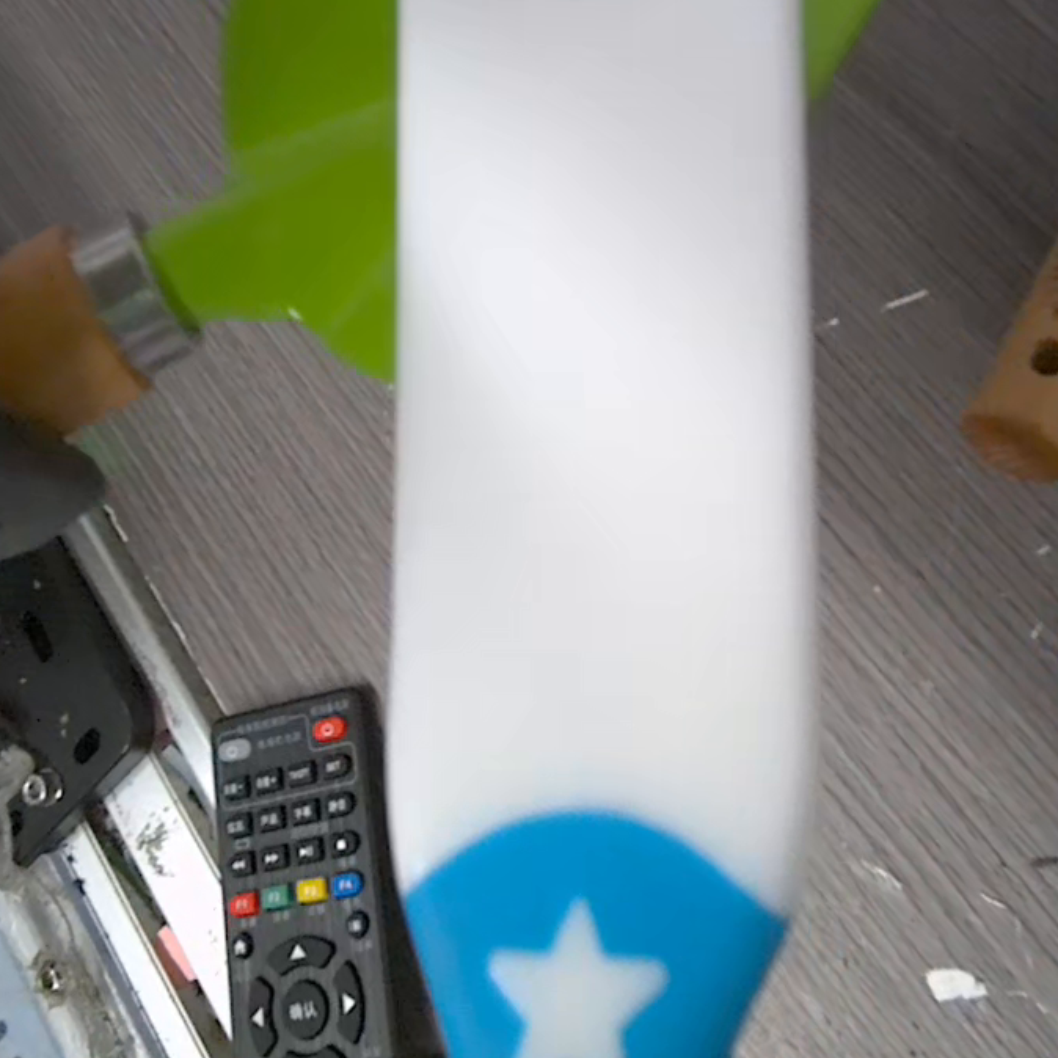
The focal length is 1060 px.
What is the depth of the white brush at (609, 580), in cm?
8.0
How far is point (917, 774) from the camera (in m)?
0.228
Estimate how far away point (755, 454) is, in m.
0.077
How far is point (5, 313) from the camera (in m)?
0.125
